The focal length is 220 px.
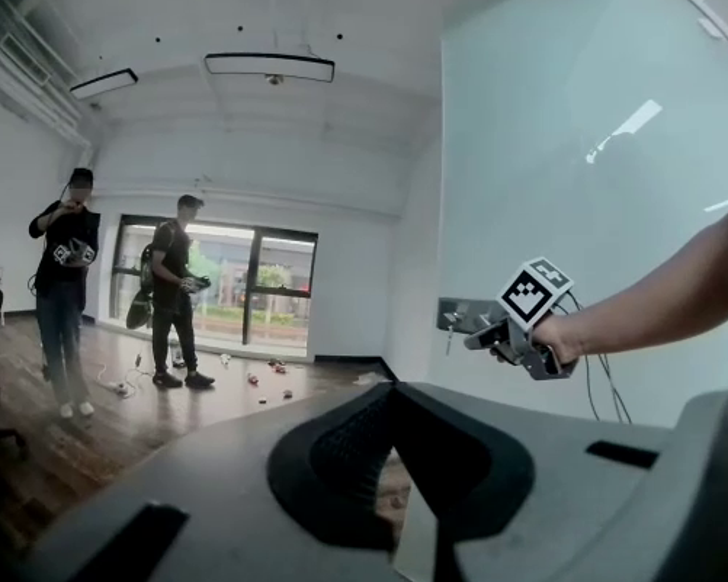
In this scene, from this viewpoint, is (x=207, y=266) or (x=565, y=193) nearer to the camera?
(x=565, y=193)

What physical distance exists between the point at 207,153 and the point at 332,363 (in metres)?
3.51

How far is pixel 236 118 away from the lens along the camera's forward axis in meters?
2.43

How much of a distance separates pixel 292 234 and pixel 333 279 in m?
0.87

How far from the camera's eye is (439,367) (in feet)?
5.00

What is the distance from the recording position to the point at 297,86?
1.95m

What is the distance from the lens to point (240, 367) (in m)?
2.48

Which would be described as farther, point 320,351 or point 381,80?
point 320,351

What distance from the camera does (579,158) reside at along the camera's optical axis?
1.457ft

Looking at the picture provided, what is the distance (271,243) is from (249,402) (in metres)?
2.15

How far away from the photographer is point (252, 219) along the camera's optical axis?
287.7cm

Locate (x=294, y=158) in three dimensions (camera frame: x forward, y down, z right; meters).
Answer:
(2.663, -1.791, -0.995)

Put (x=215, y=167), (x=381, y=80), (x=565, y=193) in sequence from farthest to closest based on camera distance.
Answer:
(x=215, y=167)
(x=381, y=80)
(x=565, y=193)

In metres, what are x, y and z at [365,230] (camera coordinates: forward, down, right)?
(3.035, -0.867, 0.013)

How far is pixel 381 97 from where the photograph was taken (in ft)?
6.63

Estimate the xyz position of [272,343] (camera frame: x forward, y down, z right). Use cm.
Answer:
(316.1, 78.4, -136.1)

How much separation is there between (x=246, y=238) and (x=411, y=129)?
282.1cm

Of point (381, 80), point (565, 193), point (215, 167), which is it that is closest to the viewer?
point (565, 193)

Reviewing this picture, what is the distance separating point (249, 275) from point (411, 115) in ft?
10.18

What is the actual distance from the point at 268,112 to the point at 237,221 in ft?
5.21

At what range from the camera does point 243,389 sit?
6.485 feet

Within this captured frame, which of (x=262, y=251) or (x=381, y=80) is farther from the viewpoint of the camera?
(x=262, y=251)

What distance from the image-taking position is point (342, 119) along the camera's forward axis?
2.45 metres
